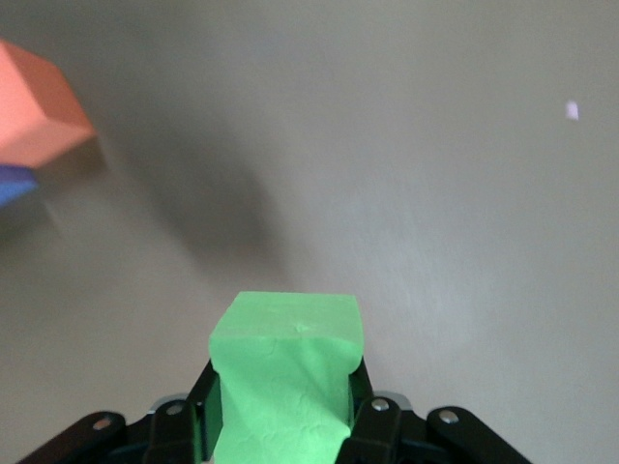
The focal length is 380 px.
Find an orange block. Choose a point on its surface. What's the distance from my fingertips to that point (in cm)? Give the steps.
Where the fingertips would meet: pixel (287, 369), depth ≈ 16.4 cm
Orange block: pixel (34, 107), depth ≈ 25.3 cm
Ahead = object depth − fingertip depth = 25.3 − 16.4 = 8.9 cm
Right of the fingertips ≈ -17.8 cm
Down from the fingertips ≈ -14.6 cm
Straight-line distance = √(ahead² + right² + down²) = √(8.9² + (-17.8)² + (-14.6)²) = 24.7 cm
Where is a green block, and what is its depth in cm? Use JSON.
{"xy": [285, 371], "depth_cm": 13.5}
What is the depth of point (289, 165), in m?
0.32
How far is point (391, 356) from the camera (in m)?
0.34
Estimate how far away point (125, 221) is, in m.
0.32
